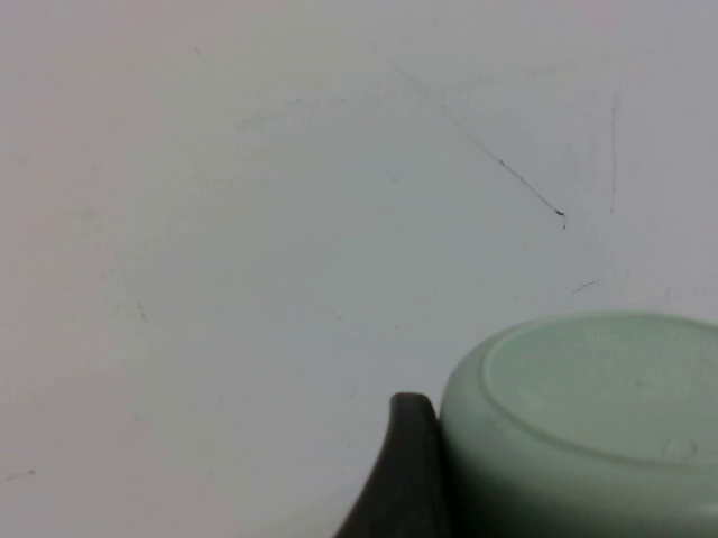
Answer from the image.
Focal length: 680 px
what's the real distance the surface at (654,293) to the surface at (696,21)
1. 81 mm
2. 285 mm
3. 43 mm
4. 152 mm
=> 4
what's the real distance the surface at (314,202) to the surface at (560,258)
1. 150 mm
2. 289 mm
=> 1
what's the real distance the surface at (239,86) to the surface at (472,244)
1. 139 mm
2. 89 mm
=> 1
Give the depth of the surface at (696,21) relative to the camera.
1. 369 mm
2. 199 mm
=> 1
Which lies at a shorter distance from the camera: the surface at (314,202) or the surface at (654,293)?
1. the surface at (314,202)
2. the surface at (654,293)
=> 1
